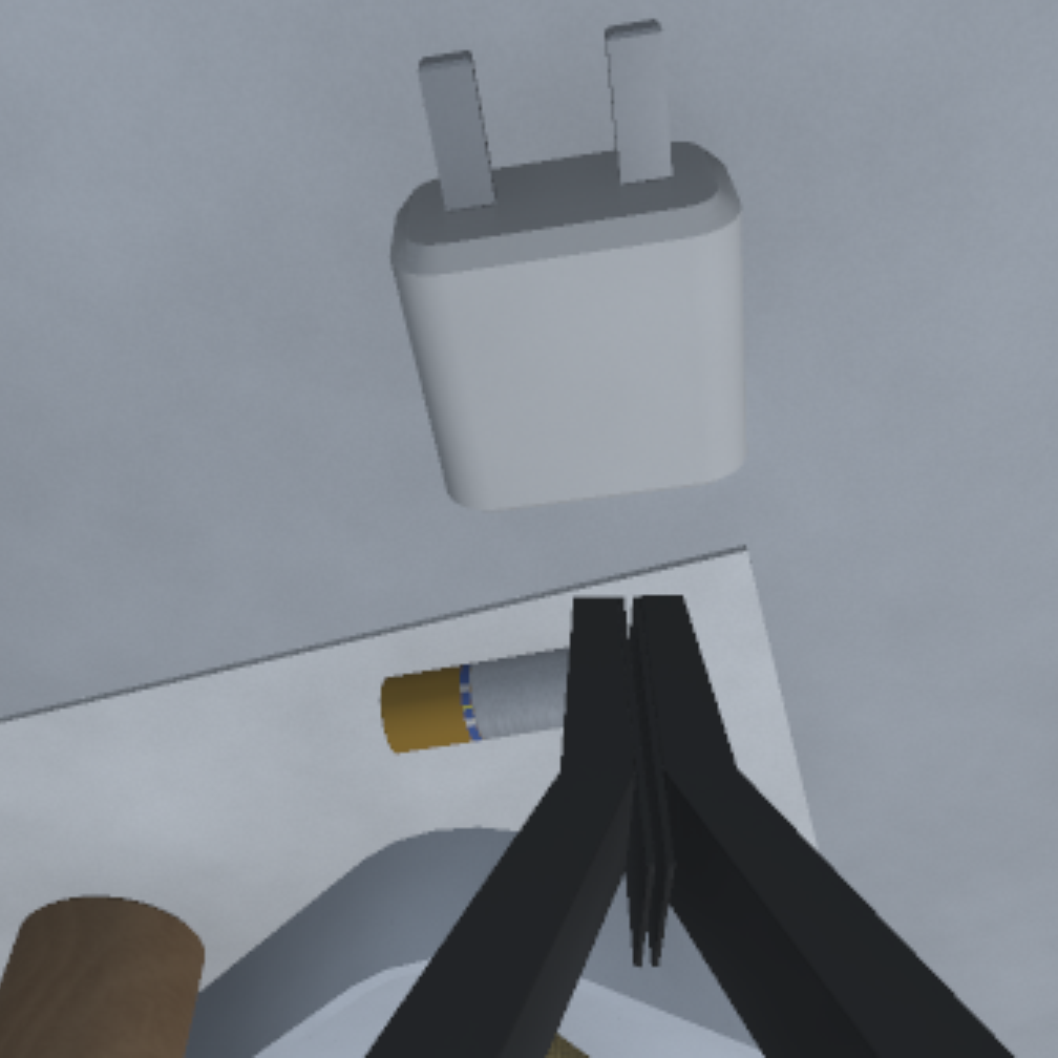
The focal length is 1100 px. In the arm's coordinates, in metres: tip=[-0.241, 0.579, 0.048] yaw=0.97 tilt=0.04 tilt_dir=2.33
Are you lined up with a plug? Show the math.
Plug: at (574, 300)
Spot straight below the gripper: (591, 399)
Offset right in the image ≈ -0.002 m
Offset up in the image ≈ 0.016 m
Image right, in the arm's axes = (cos(yaw), sin(yaw)) = (cos(0.97), sin(0.97)) = (0.565, 0.825)
Image up, in the arm's axes = (-sin(yaw), cos(yaw)) = (-0.825, 0.565)
Move = offset right × image right + offset up × image up = -0.002 × (0.565, 0.825) + 0.016 × (-0.825, 0.565) = (-0.014, 0.007) m
Target = tip + move = (-0.241, 0.579) + (-0.014, 0.007) = (-0.255, 0.586) m
Distance to move = √((-0.014)² + 0.007²) = 0.016 m
Lined up (within 0.02 m)? 0.016 < 0.02, so yes
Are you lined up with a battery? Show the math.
Battery: at (473, 700)
Spot straight below the gripper: (591, 399)
Offset right in the image ≈ -0.018 m
Offset up in the image ≈ -0.073 m
Image right, in the arm's axes = (cos(yaw), sin(yaw)) = (cos(0.97), sin(0.97)) = (0.565, 0.825)
Image up, in the arm's axes = (-sin(yaw), cos(yaw)) = (-0.825, 0.565)
Move = offset right × image right + offset up × image up = -0.018 × (0.565, 0.825) + (-0.073) × (-0.825, 0.565) = (0.050, -0.056) m
Target = tip + move = (-0.241, 0.579) + (0.050, -0.056) = (-0.191, 0.523) m
Distance to move = √(0.050² + (-0.056)²) = 0.075 m
Lined up (within 0.02 m)? 0.075 ≥ 0.02, so no
